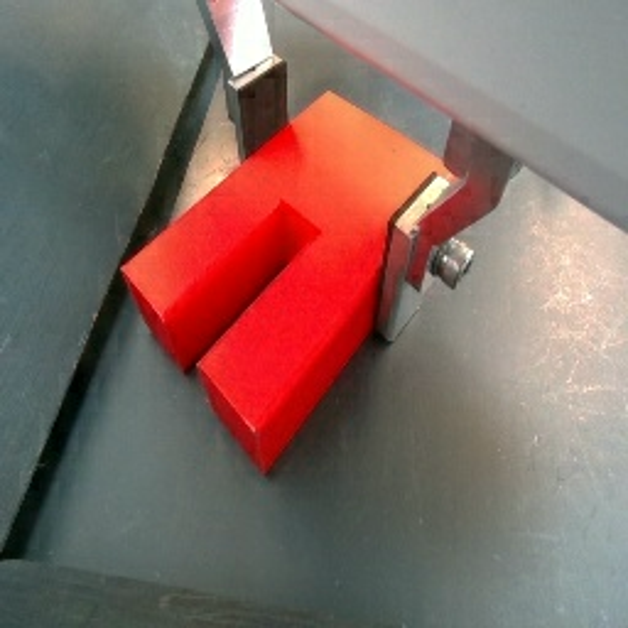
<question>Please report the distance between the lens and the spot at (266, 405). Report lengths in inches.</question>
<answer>4.1 in</answer>
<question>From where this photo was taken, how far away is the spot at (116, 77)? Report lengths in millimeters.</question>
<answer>163 mm</answer>
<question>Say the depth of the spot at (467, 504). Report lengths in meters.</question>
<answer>0.107 m</answer>
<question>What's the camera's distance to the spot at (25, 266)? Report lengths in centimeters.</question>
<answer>11.8 cm</answer>
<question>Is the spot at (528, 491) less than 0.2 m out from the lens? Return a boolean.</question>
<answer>true</answer>
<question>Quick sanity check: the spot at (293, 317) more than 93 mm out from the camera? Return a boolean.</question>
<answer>true</answer>
